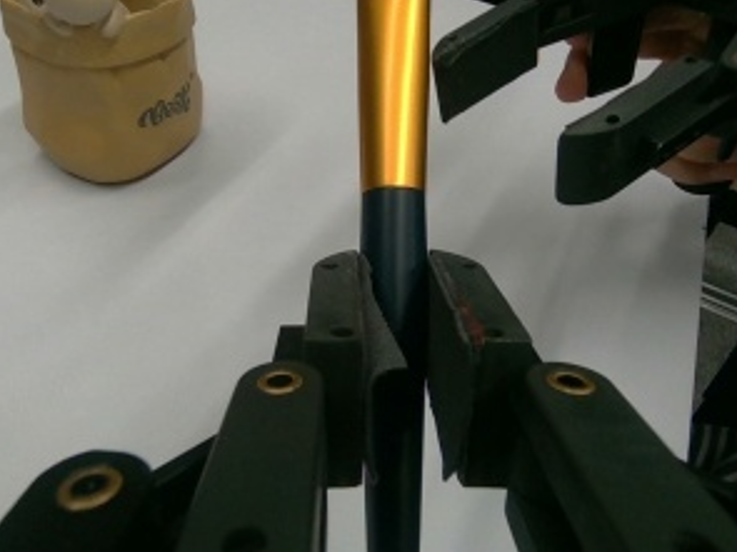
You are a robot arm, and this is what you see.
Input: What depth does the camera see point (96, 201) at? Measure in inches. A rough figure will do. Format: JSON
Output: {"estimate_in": 10}
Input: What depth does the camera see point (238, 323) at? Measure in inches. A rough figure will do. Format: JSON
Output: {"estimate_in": 9}
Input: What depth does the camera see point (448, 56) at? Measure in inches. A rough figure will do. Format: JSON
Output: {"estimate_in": 6}
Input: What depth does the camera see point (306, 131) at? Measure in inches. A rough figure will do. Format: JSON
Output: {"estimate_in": 12}
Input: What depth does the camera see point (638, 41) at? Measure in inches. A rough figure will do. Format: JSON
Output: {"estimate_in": 8}
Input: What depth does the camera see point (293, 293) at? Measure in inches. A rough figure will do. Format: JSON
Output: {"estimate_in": 9}
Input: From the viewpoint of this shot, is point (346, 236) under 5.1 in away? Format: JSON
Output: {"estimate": false}
